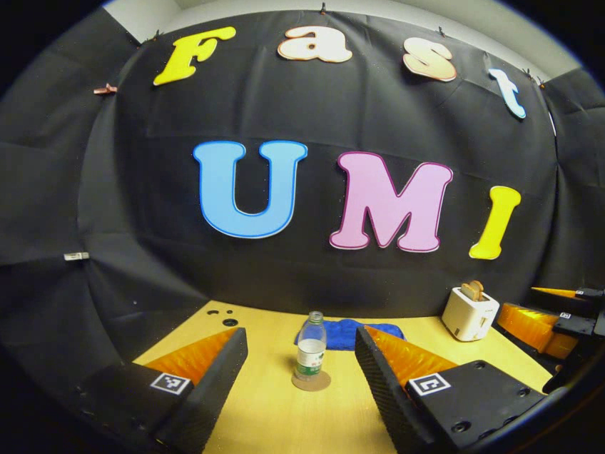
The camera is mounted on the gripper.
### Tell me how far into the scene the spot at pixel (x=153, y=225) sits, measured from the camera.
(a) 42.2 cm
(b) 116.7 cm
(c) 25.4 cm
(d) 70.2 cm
(d)

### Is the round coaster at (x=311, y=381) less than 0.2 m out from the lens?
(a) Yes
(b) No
(b)

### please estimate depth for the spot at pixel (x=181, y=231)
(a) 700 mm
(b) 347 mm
(a)

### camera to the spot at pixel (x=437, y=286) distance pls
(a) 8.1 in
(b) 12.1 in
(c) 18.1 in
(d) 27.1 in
(d)

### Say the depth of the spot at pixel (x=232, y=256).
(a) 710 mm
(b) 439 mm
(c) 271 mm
(a)

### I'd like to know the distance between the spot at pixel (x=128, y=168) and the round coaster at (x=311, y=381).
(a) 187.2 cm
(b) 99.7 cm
(b)

